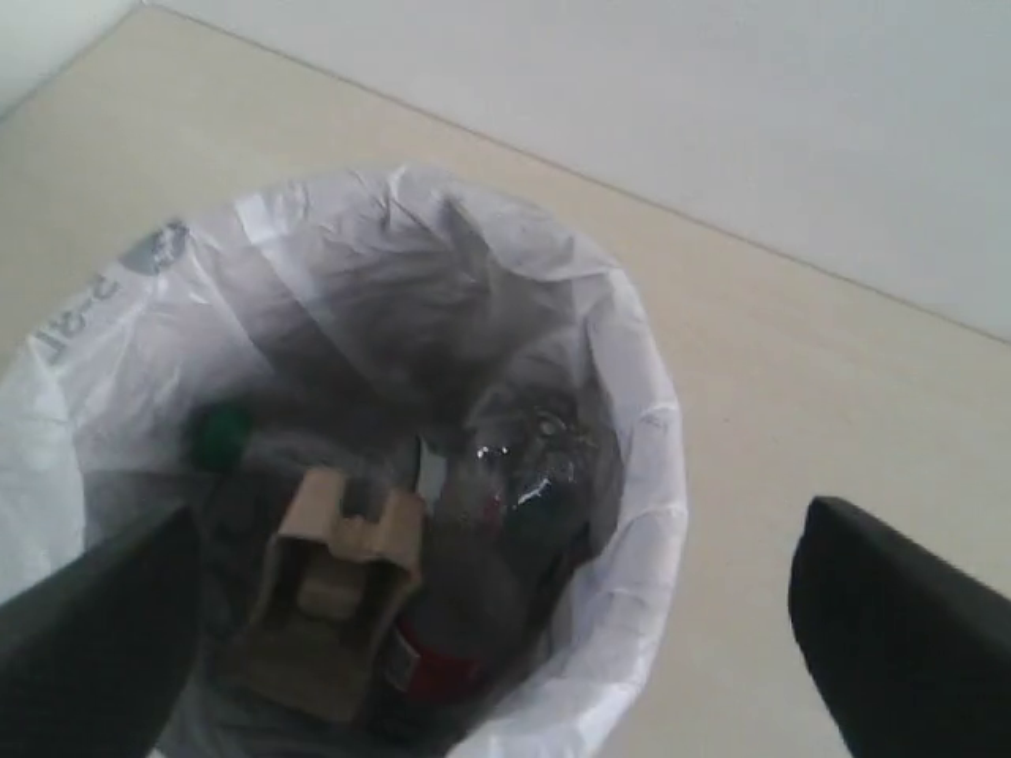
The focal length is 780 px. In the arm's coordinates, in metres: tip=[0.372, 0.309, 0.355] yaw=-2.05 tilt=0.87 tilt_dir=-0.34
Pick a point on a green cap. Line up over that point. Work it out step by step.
Green cap: at (223, 435)
Spot straight below the gripper: (558, 658)
Error right in the picture ≈ -0.167 m
Error up in the picture ≈ 0.115 m
Picture right, in the arm's axes = (cos(yaw), sin(yaw)) = (cos(-2.05), sin(-2.05)) = (-0.461, -0.887)
Picture up, in the arm's axes = (-sin(yaw), cos(yaw)) = (0.887, -0.461)
Move = error right × picture right + error up × picture up = -0.167 × (-0.461, -0.887) + 0.115 × (0.887, -0.461) = (0.179, 0.095) m
Goal = tip + move = (0.372, 0.309) + (0.179, 0.095) = (0.551, 0.404) m
Distance to move = √(0.179² + 0.095²) = 0.203 m
Lined up before the move (within 0.02 m)? 0.203 ≥ 0.02, so no
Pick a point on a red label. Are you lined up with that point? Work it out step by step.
Red label: at (451, 660)
Spot straight below the gripper: (558, 658)
Error right in the picture ≈ -0.058 m
Error up in the picture ≈ 0.016 m
Picture right, in the arm's axes = (cos(yaw), sin(yaw)) = (cos(-2.05), sin(-2.05)) = (-0.461, -0.887)
Picture up, in the arm's axes = (-sin(yaw), cos(yaw)) = (0.887, -0.461)
Move = error right × picture right + error up × picture up = -0.058 × (-0.461, -0.887) + 0.016 × (0.887, -0.461) = (0.041, 0.044) m
Goal = tip + move = (0.372, 0.309) + (0.041, 0.044) = (0.413, 0.353) m
Distance to move = √(0.041² + 0.044²) = 0.060 m
Lined up (within 0.02 m)? 0.060 ≥ 0.02, so no
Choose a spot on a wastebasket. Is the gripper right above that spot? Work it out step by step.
Wastebasket: at (640, 476)
Spot straight below the gripper: (558, 658)
Error right in the picture ≈ 0.027 m
Error up in the picture ≈ 0.052 m
Picture right, in the arm's axes = (cos(yaw), sin(yaw)) = (cos(-2.05), sin(-2.05)) = (-0.461, -0.887)
Picture up, in the arm's axes = (-sin(yaw), cos(yaw)) = (0.887, -0.461)
Move = error right × picture right + error up × picture up = 0.027 × (-0.461, -0.887) + 0.052 × (0.887, -0.461) = (0.034, -0.048) m
Goal = tip + move = (0.372, 0.309) + (0.034, -0.048) = (0.406, 0.261) m
Distance to move = √(0.034² + (-0.048)²) = 0.059 m
Lined up (within 0.02 m)? 0.059 ≥ 0.02, so no
